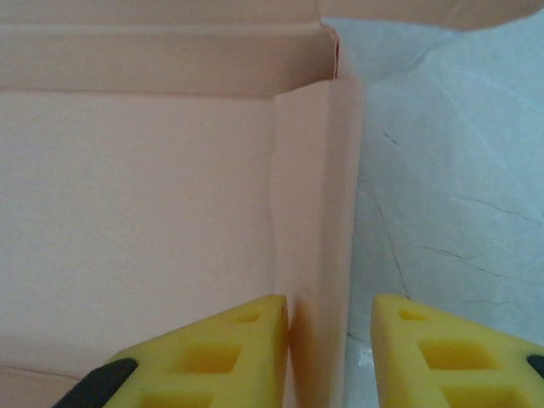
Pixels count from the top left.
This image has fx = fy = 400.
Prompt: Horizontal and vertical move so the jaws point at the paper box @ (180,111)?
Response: left by 0.047 meters, up by 0.031 meters

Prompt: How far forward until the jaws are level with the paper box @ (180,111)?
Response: 0.053 meters

